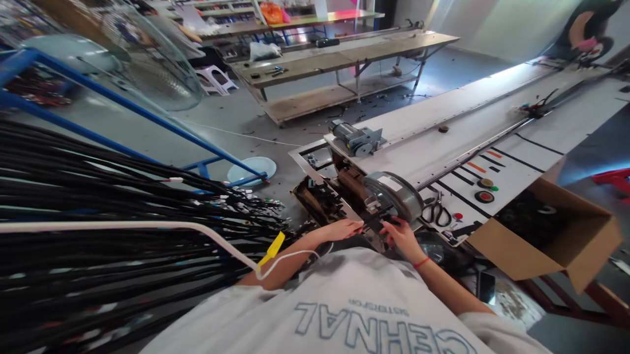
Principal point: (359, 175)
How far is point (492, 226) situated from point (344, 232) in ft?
2.152

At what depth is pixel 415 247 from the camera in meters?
0.368

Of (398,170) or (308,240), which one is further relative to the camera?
(398,170)

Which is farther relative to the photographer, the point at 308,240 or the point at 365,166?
the point at 365,166

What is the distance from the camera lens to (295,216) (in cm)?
149.0

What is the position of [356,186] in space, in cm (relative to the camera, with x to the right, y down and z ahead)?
(-1.9, 8.3, 89.0)

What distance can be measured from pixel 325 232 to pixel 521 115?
1312 millimetres

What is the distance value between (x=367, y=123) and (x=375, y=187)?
1.869 ft

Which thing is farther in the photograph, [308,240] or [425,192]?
[425,192]

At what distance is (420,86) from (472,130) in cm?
238.1

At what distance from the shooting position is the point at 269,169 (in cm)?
165.9

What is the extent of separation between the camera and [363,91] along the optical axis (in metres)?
2.297

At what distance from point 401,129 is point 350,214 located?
603 mm

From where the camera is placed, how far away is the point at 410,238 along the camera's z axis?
1.245 feet

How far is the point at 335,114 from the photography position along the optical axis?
2.252 m

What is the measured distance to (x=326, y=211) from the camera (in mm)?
1050

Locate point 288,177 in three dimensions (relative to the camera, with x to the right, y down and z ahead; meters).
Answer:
(-0.790, 0.031, 1.717)

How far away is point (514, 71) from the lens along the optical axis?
1177 mm

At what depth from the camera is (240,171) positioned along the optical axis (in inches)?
70.01

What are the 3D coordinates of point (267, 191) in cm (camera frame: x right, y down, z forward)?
(-96.3, 21.8, 161.5)

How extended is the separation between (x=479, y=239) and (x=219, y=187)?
3.692ft
